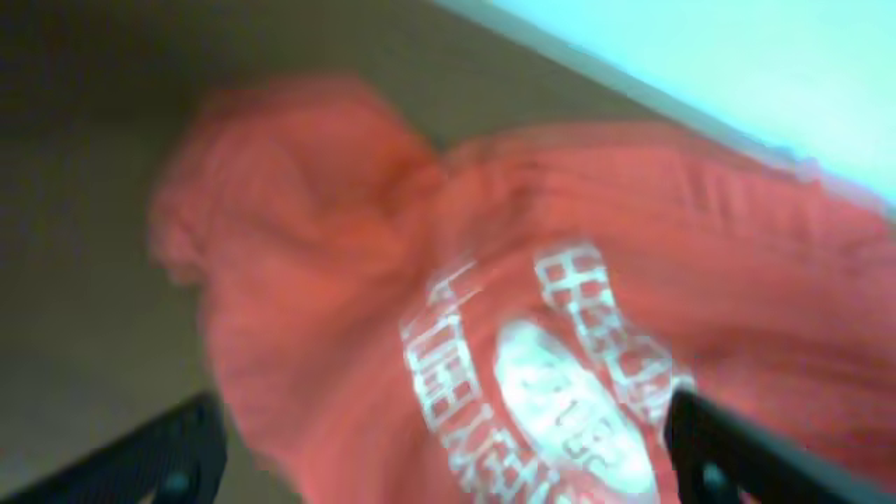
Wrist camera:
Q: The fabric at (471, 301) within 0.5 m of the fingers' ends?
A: yes
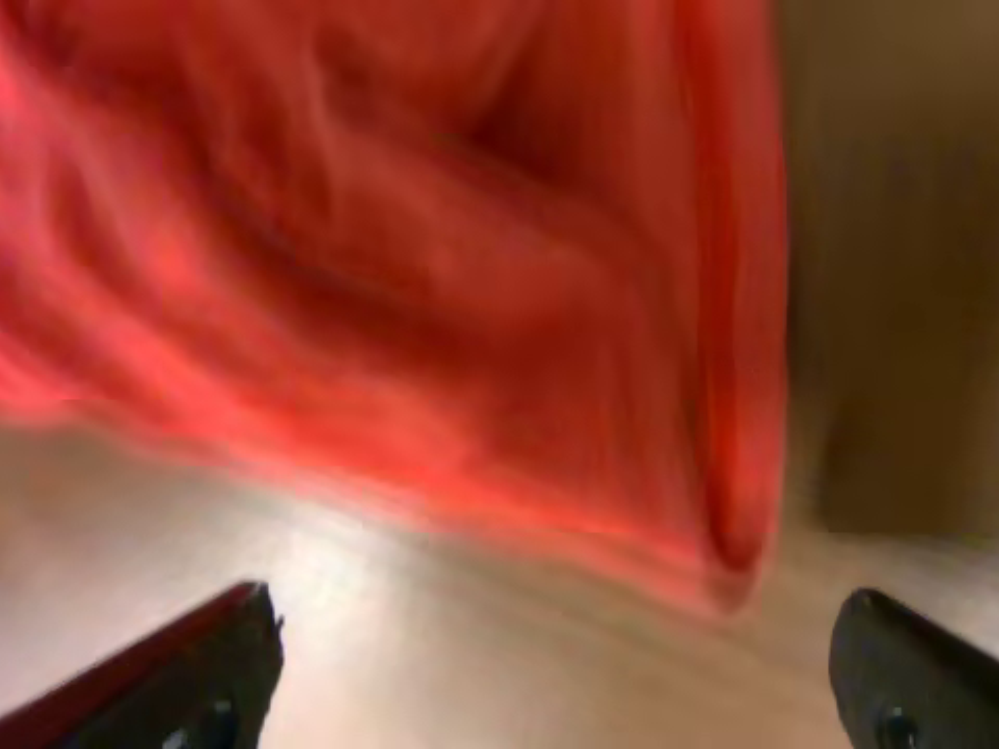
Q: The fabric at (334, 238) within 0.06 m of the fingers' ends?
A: no
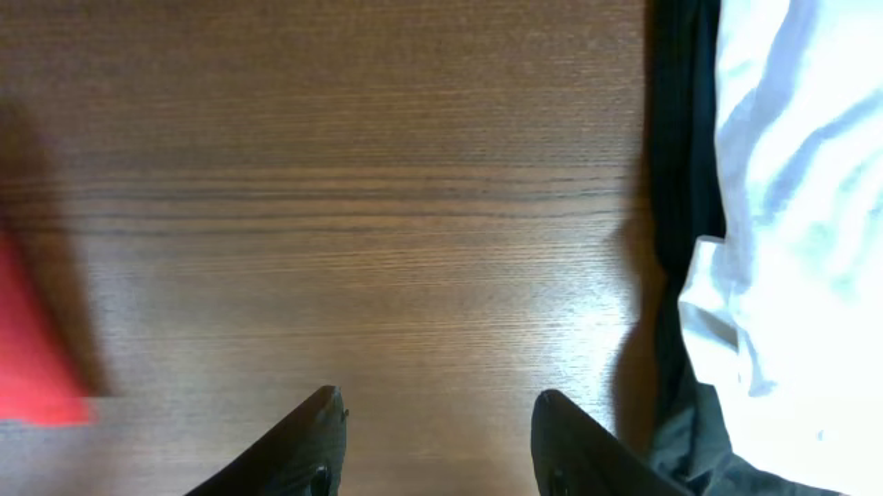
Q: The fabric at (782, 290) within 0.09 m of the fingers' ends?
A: no
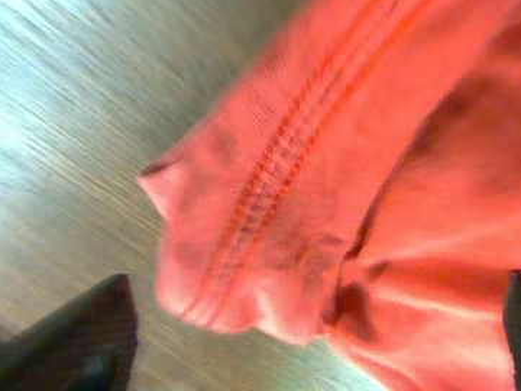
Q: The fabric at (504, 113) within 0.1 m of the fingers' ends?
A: yes
